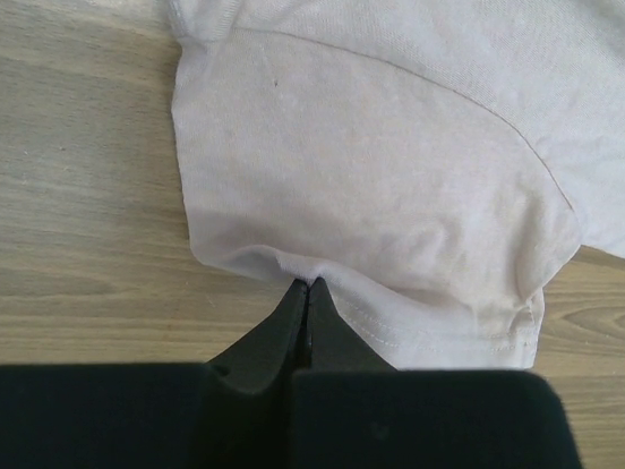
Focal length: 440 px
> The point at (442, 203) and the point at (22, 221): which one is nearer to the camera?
The point at (22, 221)
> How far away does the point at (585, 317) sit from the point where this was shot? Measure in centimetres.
Approximately 26.5 centimetres
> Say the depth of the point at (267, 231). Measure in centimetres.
Approximately 18.7 centimetres
